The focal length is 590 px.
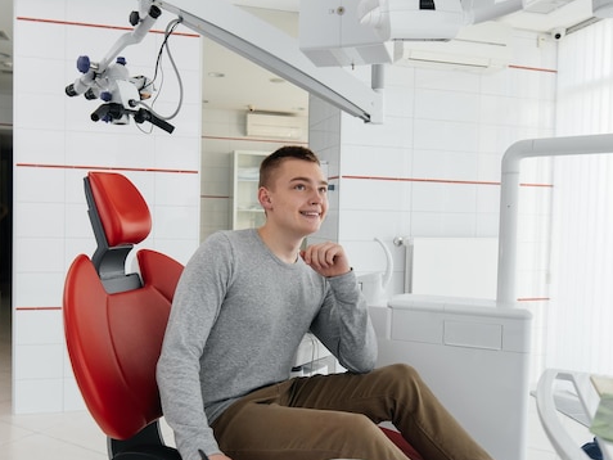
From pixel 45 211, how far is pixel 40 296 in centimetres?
48

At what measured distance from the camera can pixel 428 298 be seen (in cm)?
205

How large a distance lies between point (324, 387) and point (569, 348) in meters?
2.88

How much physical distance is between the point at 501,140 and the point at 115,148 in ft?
8.31

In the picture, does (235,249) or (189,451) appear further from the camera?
(235,249)

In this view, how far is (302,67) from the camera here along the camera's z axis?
1.51m

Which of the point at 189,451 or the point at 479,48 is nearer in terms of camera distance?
the point at 189,451

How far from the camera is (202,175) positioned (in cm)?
772

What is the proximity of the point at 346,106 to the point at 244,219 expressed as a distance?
599cm

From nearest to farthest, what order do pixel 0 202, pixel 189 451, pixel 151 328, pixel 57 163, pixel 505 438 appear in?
pixel 189 451, pixel 151 328, pixel 505 438, pixel 57 163, pixel 0 202

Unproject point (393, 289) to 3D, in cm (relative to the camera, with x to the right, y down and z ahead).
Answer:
(58, 39, 390)

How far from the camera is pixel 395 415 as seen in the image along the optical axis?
5.13 ft

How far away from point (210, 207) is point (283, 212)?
628 cm

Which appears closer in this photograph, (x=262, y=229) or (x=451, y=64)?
(x=262, y=229)

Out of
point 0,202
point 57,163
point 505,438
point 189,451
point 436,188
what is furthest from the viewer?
point 0,202

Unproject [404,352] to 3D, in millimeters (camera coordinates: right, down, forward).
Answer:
(331, 416, 1999)

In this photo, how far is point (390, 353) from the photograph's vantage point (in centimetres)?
201

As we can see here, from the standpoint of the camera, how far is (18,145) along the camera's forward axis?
3.24 m

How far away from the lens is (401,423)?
155 centimetres

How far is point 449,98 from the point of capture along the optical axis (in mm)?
3959

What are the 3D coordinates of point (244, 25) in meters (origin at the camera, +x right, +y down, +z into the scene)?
(-0.14, -0.48, 1.40)

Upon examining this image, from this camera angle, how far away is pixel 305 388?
168cm

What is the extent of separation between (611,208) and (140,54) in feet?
9.71
